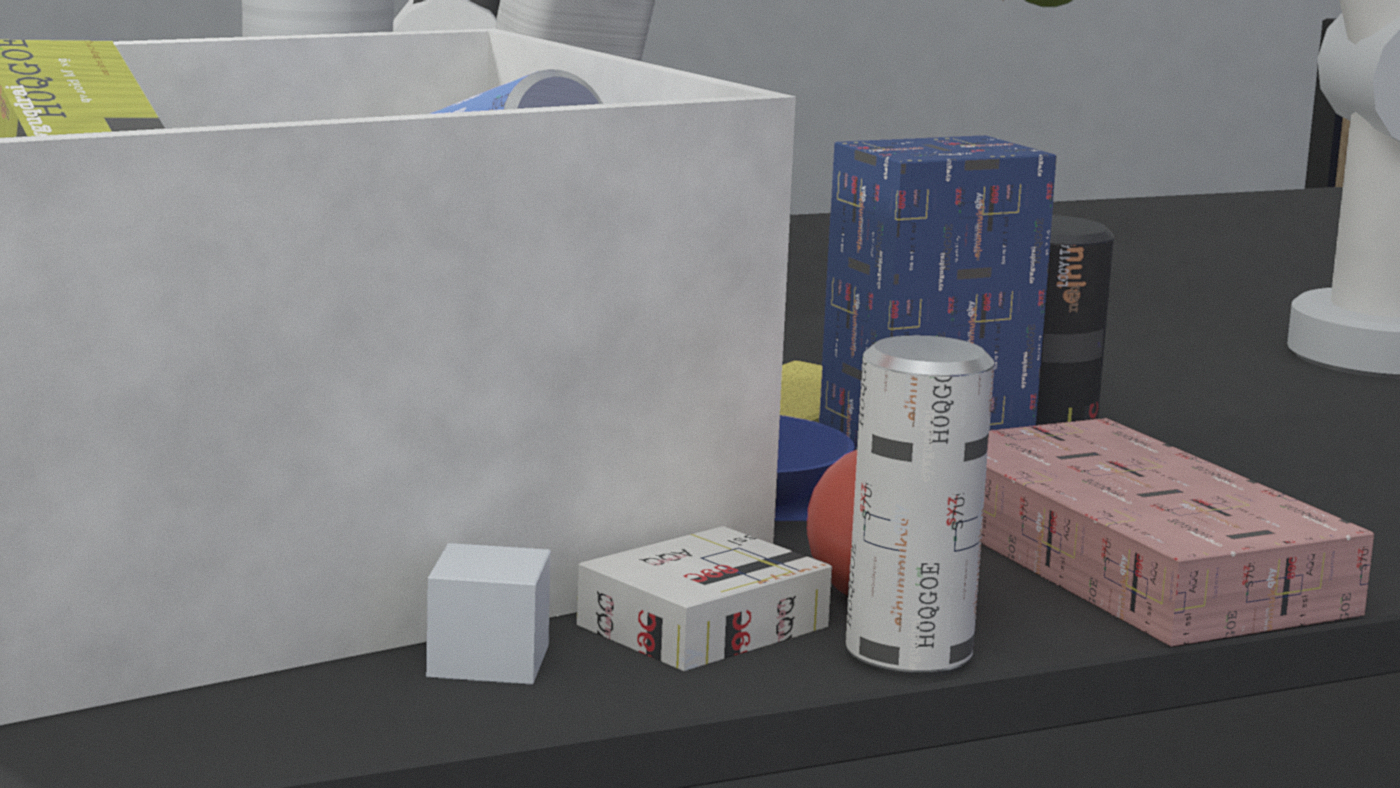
1. Please report the distance between the lens and the block at (488, 613). (in millimetres)
961 mm
2. If I'm looking through this camera, how far away is the box at (1166, 534)? (in millimetres)
1059 mm
3. How far is the can at (919, 504) from me, looking through this camera? (in millimetres)
968 mm
